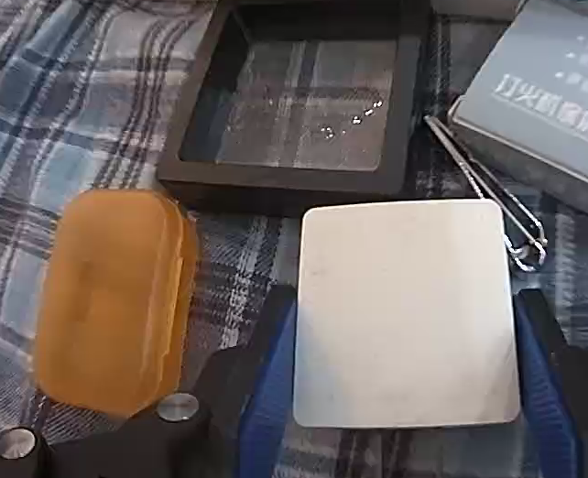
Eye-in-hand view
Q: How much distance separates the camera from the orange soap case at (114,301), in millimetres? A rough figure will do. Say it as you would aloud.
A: One hundred forty-six millimetres.
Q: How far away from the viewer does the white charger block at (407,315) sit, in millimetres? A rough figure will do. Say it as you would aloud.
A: One hundred thirteen millimetres.
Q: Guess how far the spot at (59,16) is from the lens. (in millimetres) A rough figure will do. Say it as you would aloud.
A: Two hundred thirteen millimetres.
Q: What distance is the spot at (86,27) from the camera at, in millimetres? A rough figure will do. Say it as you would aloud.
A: Two hundred twelve millimetres.
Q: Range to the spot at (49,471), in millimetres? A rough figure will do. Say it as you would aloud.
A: Seventy-five millimetres.
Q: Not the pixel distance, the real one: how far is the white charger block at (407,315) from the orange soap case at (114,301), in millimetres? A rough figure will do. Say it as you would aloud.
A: Seventy-nine millimetres.
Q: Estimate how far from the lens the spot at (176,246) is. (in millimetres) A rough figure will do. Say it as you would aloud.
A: One hundred forty-seven millimetres.
